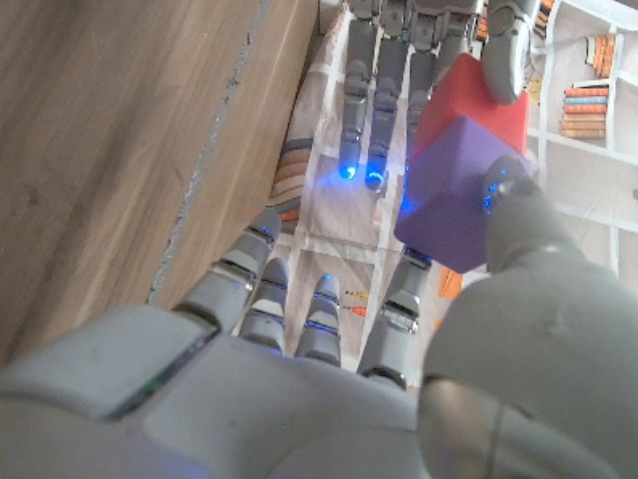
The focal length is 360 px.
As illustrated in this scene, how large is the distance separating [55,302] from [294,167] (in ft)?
1.607

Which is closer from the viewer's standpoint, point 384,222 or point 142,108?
point 142,108

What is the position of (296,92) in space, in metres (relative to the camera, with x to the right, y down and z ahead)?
(-0.037, -0.261, 0.736)

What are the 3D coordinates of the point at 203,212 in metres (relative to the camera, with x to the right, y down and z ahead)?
(-0.122, -0.025, 0.418)

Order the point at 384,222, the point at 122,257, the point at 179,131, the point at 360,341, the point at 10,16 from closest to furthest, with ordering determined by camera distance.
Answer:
1. the point at 10,16
2. the point at 122,257
3. the point at 179,131
4. the point at 360,341
5. the point at 384,222

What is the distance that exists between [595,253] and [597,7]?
22.27 inches

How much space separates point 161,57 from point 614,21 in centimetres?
100.2

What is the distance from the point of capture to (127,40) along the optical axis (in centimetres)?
25.9

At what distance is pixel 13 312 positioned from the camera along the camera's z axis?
0.692ft

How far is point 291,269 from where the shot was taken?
0.633 m

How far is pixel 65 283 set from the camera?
0.241 metres

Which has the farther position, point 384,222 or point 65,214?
point 384,222

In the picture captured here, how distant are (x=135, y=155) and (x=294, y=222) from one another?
0.384m

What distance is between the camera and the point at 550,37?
0.780 metres

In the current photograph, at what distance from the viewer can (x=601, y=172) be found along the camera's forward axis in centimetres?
67.7

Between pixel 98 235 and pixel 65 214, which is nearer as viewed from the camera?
pixel 65 214

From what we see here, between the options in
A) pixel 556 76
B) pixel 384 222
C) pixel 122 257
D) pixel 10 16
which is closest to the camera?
pixel 10 16

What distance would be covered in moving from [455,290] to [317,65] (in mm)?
486

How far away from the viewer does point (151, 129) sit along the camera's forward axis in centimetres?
30.1

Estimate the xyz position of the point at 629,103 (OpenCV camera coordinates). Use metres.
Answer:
(0.686, -0.278, 0.728)

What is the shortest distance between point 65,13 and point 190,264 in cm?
23.5

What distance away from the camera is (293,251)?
64.3 centimetres

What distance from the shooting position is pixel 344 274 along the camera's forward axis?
0.625 meters
